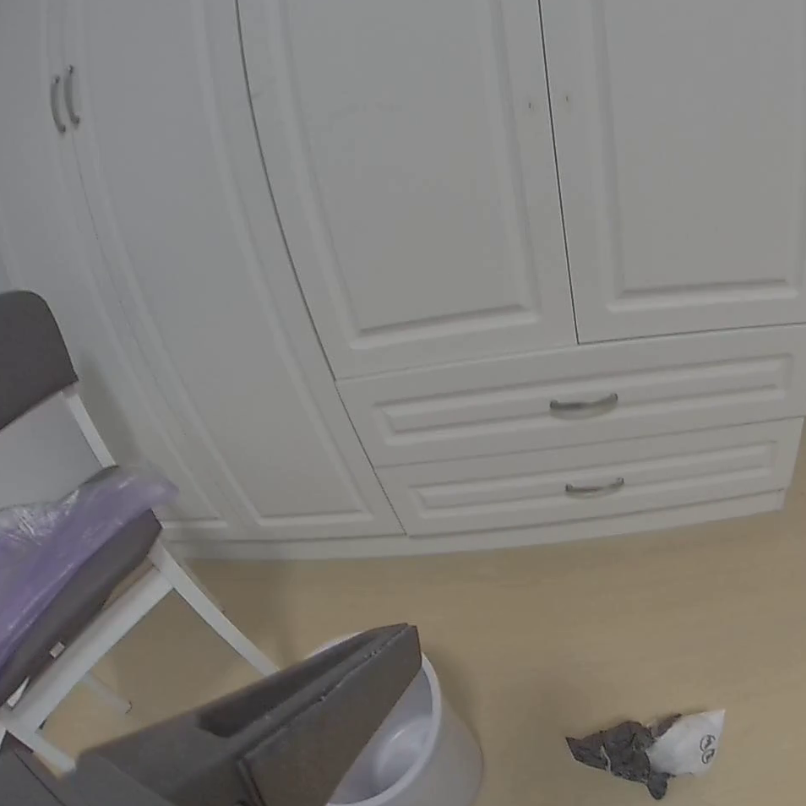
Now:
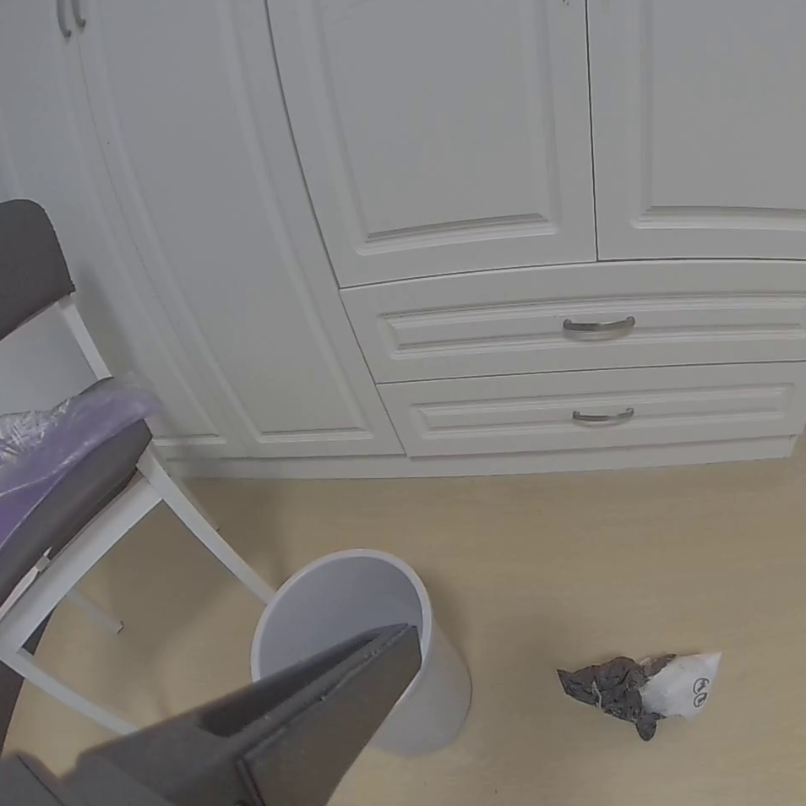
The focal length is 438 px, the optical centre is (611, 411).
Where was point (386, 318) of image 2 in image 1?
[381, 406]
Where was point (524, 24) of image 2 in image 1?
[494, 128]
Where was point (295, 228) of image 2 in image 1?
[290, 324]
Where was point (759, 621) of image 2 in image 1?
[762, 674]
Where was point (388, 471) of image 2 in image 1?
[389, 550]
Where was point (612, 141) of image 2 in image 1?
[583, 232]
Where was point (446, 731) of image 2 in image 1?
[461, 802]
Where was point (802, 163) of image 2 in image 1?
[762, 236]
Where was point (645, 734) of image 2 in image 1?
[657, 793]
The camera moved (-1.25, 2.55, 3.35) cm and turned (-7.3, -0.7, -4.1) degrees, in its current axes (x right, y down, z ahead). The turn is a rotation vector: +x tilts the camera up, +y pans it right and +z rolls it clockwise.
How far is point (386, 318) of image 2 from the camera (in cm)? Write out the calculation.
Same point in image 1: (381, 406)
Lens distortion: too large to triangulate
Depth by eye ≈ 63.4 cm
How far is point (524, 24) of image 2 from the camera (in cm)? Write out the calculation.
Same point in image 1: (494, 128)
Lens distortion: too large to triangulate
Depth by eye ≈ 39.6 cm
